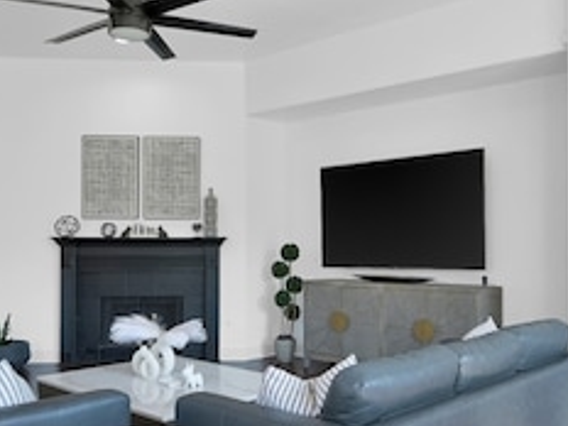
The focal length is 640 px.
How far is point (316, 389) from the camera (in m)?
2.275
